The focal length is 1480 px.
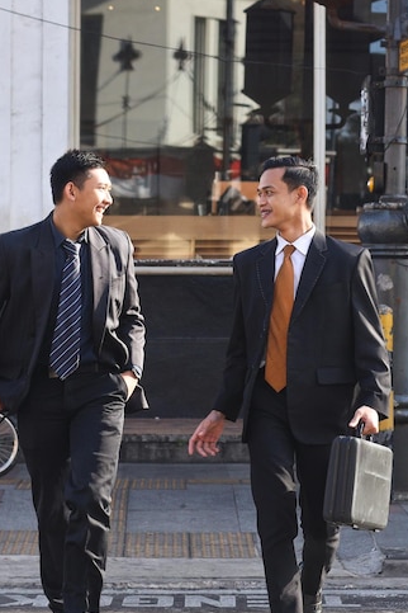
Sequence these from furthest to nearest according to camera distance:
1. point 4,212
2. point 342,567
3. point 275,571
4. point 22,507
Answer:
point 4,212 → point 22,507 → point 342,567 → point 275,571

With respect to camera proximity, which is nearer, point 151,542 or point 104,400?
point 104,400

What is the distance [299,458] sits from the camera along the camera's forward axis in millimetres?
5871

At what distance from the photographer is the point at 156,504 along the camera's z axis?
957cm

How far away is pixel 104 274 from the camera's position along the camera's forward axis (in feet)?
20.1

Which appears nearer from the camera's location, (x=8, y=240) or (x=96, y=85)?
(x=8, y=240)

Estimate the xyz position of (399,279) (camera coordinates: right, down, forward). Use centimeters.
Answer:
(123, -17, 932)

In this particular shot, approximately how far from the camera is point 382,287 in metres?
9.27

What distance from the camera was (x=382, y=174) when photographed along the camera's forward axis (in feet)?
30.5

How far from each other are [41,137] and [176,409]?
2455 millimetres

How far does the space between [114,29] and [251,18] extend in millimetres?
1157

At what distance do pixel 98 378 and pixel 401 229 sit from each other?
368cm

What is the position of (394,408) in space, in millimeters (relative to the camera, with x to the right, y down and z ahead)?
(1199, 637, 9314)

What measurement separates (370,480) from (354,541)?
278 cm

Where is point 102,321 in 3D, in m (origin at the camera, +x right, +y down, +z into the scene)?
(-0.42, 0.06, 6.04)

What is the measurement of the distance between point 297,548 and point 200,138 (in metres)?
4.98

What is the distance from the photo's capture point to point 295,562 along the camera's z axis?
18.9 feet

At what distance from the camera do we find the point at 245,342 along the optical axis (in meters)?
6.02

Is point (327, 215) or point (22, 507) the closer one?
point (22, 507)

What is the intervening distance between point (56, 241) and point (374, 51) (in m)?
6.99

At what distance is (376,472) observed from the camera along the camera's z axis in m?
5.69

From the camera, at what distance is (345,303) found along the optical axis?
5833 mm

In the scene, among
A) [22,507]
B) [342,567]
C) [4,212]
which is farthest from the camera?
[4,212]
